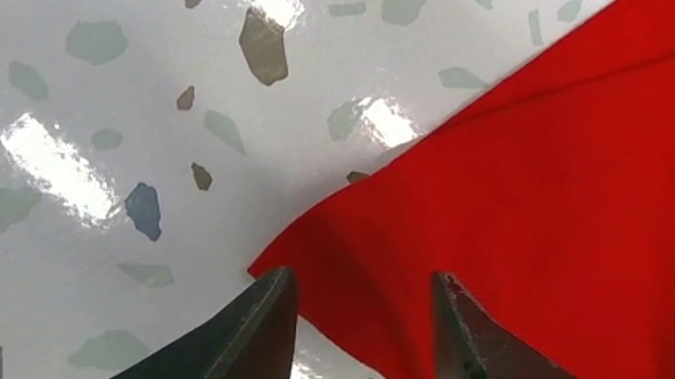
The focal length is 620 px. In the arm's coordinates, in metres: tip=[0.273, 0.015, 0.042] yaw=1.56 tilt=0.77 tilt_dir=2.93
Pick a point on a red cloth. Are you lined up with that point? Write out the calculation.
Red cloth: pixel (663, 203)
Going straight down, the gripper lands at: (344, 258)
Gap right in the picture ≈ 0.103 m
Gap up in the picture ≈ 0.014 m
Picture right, in the arm's axes = (cos(yaw), sin(yaw)) = (cos(1.56), sin(1.56)) = (0.011, 1.000)
Picture up, in the arm's axes = (-sin(yaw), cos(yaw)) = (-1.000, 0.011)
Move = gap right * picture right + gap up * picture up = 0.103 * (0.011, 1.000) + 0.014 * (-1.000, 0.011) = (-0.013, 0.103) m
New position = tip + move = (0.273, 0.015) + (-0.013, 0.103) = (0.260, 0.118) m
Length of the move = sqrt((-0.013)^2 + 0.103^2) = 0.104 m
Lined up (within 0.02 m)? 0.104 >= 0.02, so no
